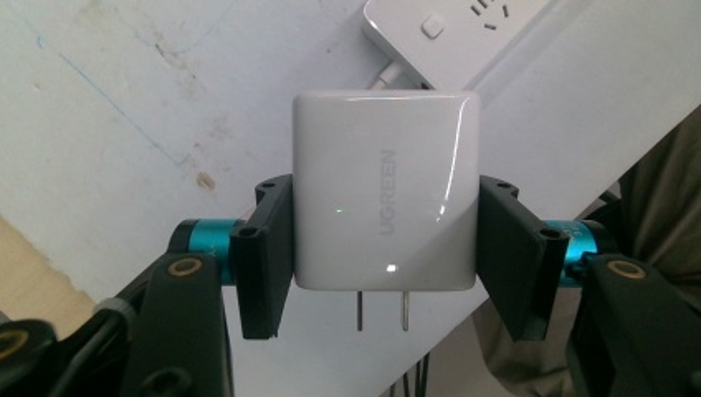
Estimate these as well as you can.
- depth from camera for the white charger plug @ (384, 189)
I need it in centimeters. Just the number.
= 9.3
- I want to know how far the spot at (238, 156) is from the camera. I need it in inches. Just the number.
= 10.9
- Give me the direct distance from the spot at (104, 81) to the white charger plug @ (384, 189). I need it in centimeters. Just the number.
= 28.4
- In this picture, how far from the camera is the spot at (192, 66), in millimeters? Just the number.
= 272
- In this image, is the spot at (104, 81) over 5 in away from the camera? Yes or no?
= yes
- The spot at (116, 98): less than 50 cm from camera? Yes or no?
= yes
